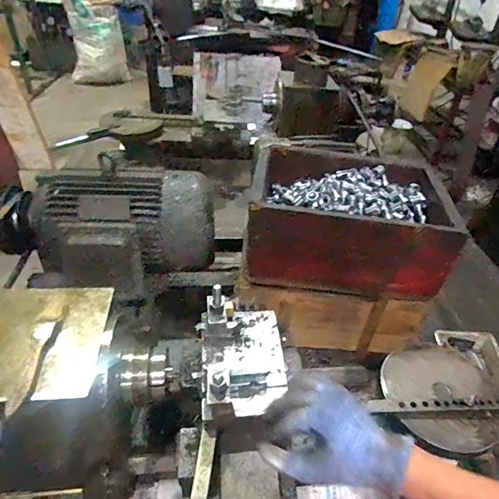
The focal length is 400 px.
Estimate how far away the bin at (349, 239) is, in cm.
76.2
